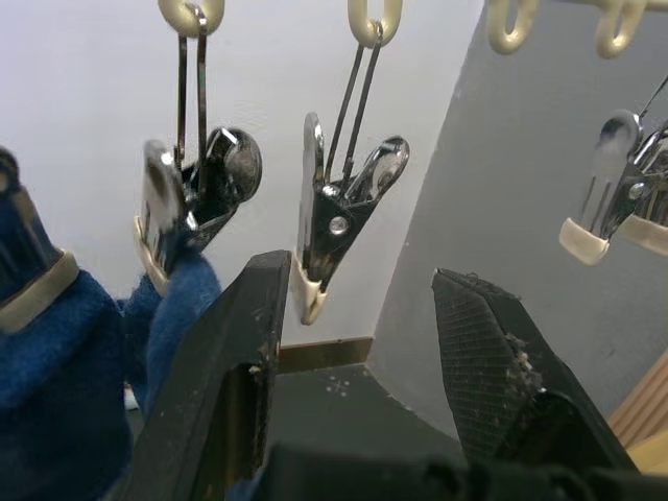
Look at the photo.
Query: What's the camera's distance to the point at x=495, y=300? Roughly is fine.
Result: Around 8 cm
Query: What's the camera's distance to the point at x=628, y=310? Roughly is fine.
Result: Around 73 cm
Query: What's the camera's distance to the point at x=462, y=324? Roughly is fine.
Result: Around 9 cm
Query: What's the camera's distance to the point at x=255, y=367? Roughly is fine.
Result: Around 7 cm
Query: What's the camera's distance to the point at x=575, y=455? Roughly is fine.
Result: Around 6 cm
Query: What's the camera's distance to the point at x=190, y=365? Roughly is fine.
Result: Around 7 cm
